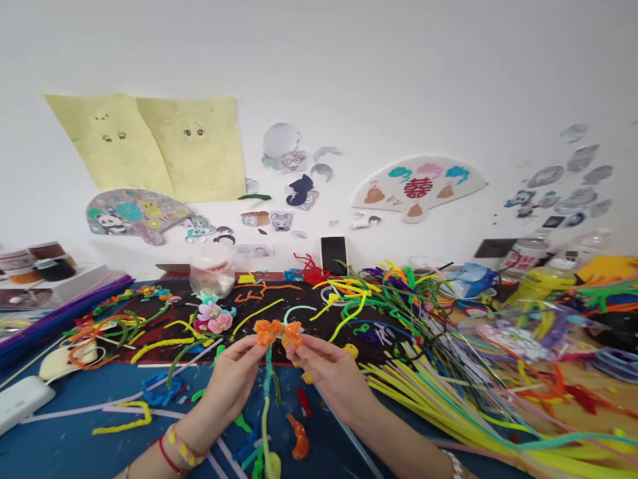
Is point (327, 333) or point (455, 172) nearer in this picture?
point (327, 333)

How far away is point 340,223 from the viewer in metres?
0.644

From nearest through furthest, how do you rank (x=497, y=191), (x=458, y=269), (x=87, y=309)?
(x=87, y=309)
(x=497, y=191)
(x=458, y=269)

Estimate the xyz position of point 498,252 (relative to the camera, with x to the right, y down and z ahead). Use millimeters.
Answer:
(567, 60, 803)

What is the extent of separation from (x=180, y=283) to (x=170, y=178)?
15.88 inches

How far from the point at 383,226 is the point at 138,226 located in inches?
28.95

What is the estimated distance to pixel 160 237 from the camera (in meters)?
0.574

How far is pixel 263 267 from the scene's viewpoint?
69.4cm

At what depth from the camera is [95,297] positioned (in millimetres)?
418

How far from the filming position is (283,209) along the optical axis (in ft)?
1.937

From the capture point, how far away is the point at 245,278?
61.4cm

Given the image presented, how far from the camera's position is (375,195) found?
61.0 centimetres

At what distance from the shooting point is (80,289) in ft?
1.574

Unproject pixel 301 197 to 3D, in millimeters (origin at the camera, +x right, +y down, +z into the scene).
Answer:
(-51, -152, 581)

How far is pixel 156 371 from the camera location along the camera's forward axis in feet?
1.020

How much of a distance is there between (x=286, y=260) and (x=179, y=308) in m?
0.355

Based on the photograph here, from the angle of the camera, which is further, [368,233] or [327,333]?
[368,233]

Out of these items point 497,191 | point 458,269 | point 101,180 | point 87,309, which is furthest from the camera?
point 458,269

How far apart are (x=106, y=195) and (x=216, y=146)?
0.367 meters

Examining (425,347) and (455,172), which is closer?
(425,347)

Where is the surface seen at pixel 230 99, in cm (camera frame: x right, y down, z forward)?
(-19.1, -40.1, 43.8)

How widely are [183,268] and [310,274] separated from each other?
44.6 cm

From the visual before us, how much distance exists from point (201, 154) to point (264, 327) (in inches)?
20.85
